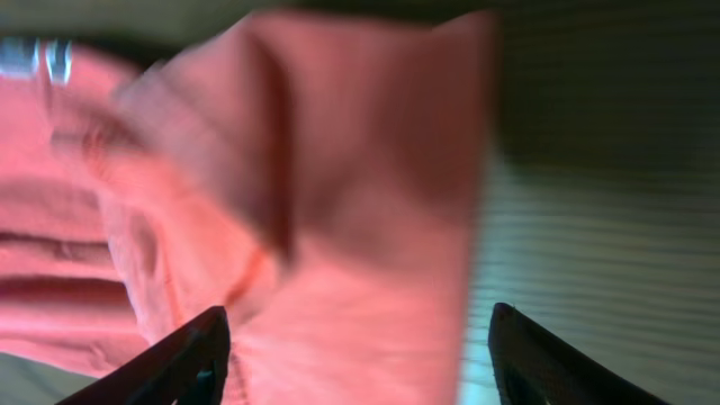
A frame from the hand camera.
From the camera, how far is the point at (244, 318), in cm?

17 cm from the camera.

Given the point at (147, 248) and the point at (644, 270), return the one farther from the camera.

The point at (147, 248) lies farther out.

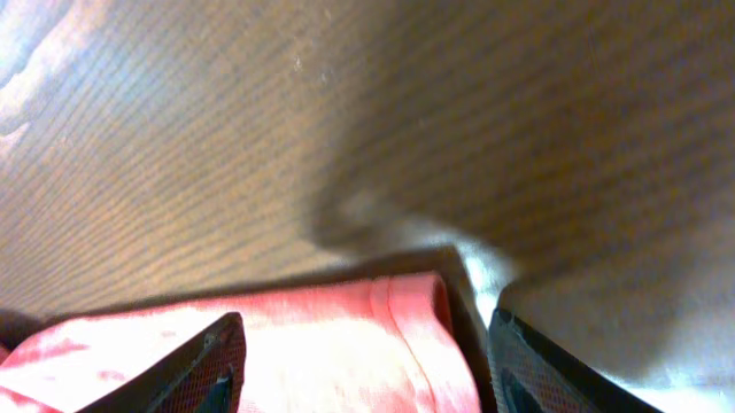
From the camera, how far is the point at (657, 80), in cm?

7 cm from the camera.

Given the point at (657, 255) and the point at (418, 281), return the one farther from the camera.

The point at (418, 281) lies farther out.

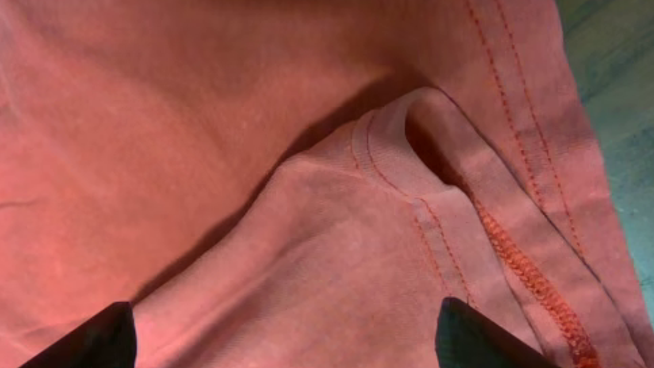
From the camera, how far is the point at (169, 137), in cm?

15 cm from the camera.

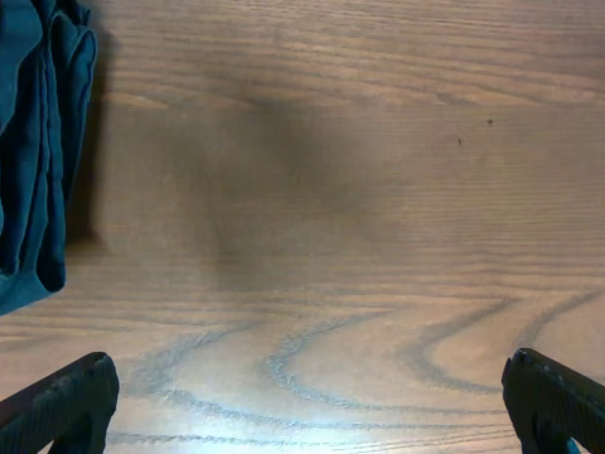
From the camera, how far is the point at (593, 32), in cm?

41 cm from the camera.

